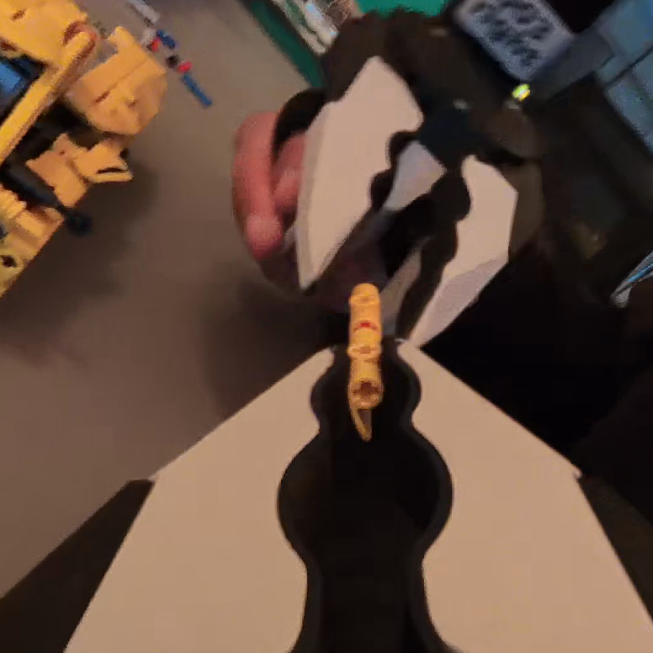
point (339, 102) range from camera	8.4 inches
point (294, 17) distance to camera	37.0 inches
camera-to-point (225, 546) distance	3.2 inches
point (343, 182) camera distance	7.6 inches
